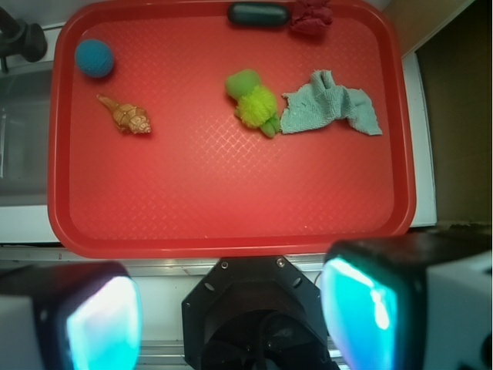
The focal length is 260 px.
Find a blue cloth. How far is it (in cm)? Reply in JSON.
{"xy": [331, 108], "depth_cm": 27.3}
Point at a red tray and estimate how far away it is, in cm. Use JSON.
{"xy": [231, 216], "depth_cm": 28.2}
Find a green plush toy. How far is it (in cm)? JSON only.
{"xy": [253, 102], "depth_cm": 26.7}
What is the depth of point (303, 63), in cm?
29.3
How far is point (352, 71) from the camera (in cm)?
29.3
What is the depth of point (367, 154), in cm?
28.9
